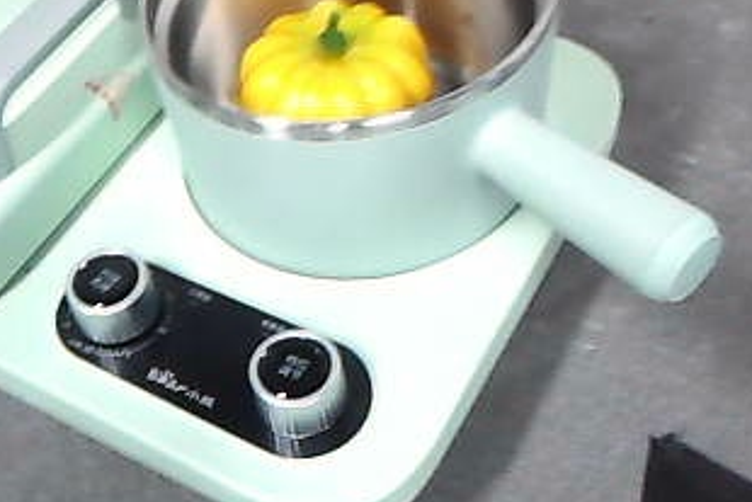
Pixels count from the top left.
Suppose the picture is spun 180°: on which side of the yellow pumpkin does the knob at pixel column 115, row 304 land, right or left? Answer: Right
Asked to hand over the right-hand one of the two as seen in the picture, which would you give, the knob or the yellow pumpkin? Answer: The yellow pumpkin
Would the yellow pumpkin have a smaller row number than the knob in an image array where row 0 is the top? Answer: Yes
